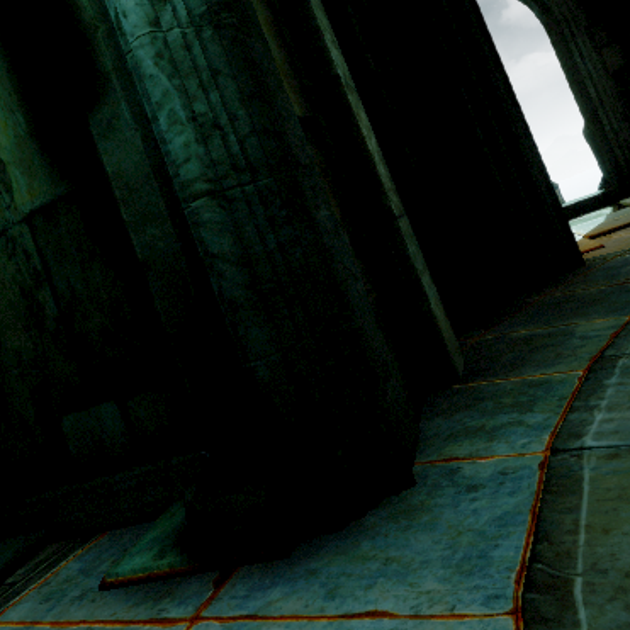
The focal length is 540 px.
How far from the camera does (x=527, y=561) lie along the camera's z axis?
4.76 feet

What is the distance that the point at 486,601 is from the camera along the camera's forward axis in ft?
4.49

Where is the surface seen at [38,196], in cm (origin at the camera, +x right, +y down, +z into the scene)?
(-150, -65, 275)

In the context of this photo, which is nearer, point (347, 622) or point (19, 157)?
point (347, 622)

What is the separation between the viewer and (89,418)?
2942 mm

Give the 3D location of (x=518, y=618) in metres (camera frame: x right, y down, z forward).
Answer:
(0.42, 0.63, 1.29)

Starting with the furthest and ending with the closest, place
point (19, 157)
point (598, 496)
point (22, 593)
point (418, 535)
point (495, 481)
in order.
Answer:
1. point (19, 157)
2. point (22, 593)
3. point (495, 481)
4. point (418, 535)
5. point (598, 496)

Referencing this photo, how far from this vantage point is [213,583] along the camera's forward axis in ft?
6.18

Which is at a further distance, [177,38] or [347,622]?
[177,38]

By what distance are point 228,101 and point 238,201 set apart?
0.38 m

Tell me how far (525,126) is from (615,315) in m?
2.16

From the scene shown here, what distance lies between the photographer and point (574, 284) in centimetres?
415

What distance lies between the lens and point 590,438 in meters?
1.91

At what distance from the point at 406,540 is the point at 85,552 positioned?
1596 mm

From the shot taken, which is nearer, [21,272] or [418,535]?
[418,535]

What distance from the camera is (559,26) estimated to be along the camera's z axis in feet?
30.5

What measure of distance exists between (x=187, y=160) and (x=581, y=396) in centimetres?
174

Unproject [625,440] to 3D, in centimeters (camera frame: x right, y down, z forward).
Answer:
(94, 36, 182)

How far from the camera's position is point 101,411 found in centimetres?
291

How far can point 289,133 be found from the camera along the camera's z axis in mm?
2116

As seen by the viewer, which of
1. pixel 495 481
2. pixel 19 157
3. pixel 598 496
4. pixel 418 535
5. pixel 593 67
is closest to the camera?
pixel 598 496

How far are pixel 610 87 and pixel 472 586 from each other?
9957 mm

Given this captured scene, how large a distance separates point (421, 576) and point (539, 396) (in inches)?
44.3
